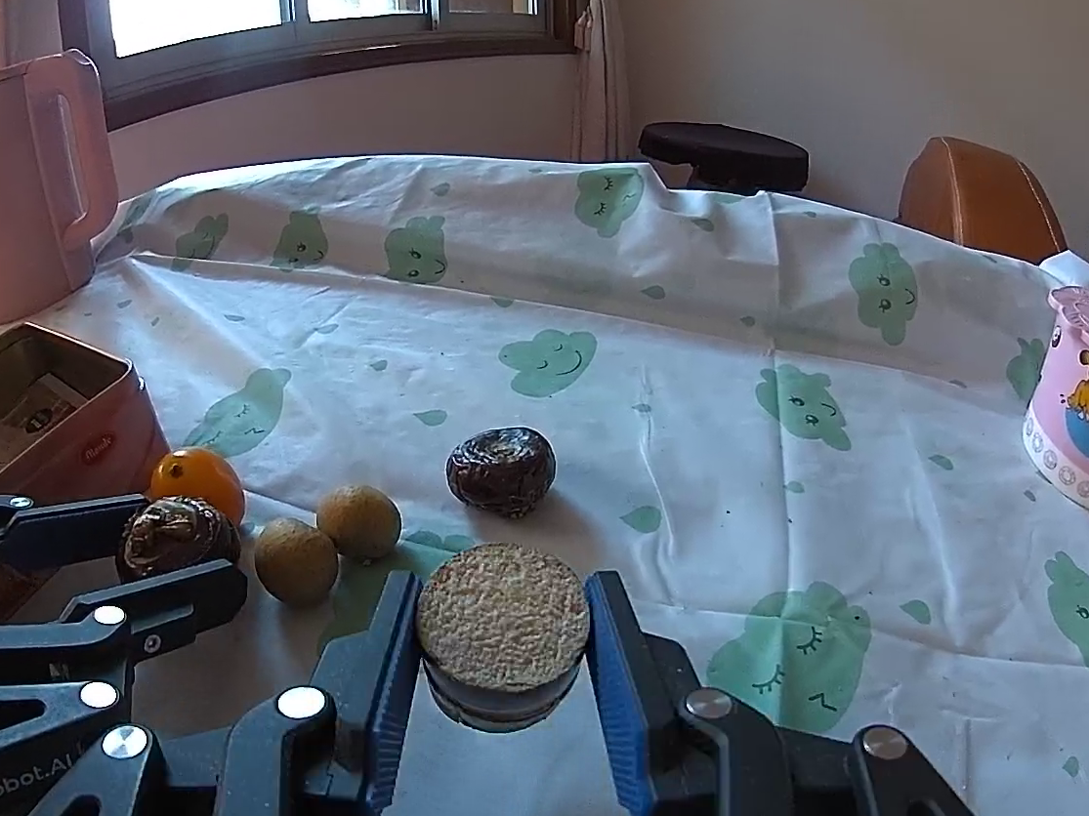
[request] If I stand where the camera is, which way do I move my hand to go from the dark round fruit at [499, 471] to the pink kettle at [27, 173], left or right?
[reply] left
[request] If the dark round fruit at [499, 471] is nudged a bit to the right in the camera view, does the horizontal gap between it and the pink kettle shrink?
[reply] no
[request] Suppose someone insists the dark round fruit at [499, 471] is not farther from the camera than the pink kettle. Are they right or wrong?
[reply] right
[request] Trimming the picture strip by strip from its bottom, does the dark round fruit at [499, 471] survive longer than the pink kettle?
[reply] no
